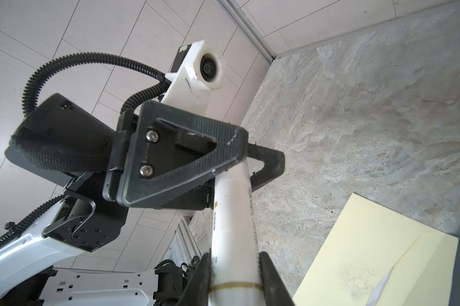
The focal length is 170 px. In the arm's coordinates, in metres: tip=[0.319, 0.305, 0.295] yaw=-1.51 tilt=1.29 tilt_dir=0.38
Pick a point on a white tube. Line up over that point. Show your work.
White tube: pixel (234, 225)
Spot straight below the gripper: (372, 292)
Error right in the image: about 0.015 m (measured in the arm's xy plane; from this camera angle, the point appears left of the landing spot)
Error up in the image: about 0.013 m
Image right, in the arm's axes = (cos(yaw), sin(yaw)) = (cos(-1.51), sin(-1.51)) = (0.061, -0.998)
Image up, in the arm's axes = (-sin(yaw), cos(yaw)) = (0.998, 0.061)
Move = error right * image right + error up * image up = 0.015 * (0.061, -0.998) + 0.013 * (0.998, 0.061) = (0.014, -0.014) m
New position = tip + move = (0.319, 0.305) + (0.014, -0.014) = (0.333, 0.291) m
Length of the move = sqrt(0.014^2 + (-0.014)^2) = 0.01980 m
Lined up before the move (within 0.02 m)? 0.01980 < 0.02, so yes
